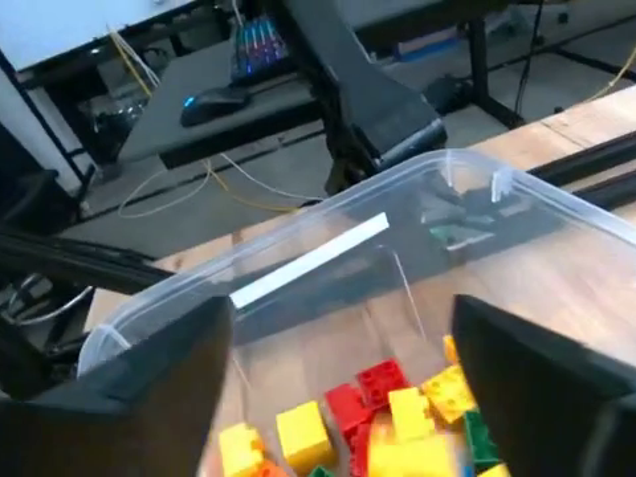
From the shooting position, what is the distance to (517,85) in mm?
2472

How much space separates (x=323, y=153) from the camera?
7.973ft

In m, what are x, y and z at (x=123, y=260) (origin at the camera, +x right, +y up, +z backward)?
(-0.156, -0.018, -0.339)

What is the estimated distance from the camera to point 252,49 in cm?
83.6

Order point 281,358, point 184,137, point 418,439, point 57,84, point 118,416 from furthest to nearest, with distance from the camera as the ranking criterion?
point 57,84 → point 184,137 → point 281,358 → point 418,439 → point 118,416

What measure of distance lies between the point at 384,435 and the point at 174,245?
2.017 metres

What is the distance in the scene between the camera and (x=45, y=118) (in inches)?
109.16

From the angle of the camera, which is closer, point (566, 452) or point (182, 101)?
point (566, 452)

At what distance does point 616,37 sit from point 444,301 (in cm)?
303.6

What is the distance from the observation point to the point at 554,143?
49.9cm

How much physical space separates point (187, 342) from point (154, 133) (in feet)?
2.447

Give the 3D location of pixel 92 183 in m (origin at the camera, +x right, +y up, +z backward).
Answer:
(-1.673, 0.407, -3.123)

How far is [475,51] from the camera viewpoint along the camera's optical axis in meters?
2.306

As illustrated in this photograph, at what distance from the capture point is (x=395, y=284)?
400 mm

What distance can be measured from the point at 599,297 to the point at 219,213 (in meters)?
2.057

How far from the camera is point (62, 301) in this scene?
6.329ft

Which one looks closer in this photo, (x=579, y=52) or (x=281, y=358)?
(x=281, y=358)

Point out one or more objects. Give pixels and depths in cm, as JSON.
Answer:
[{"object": "small blocks", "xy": [411, 416], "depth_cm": 26.7}]
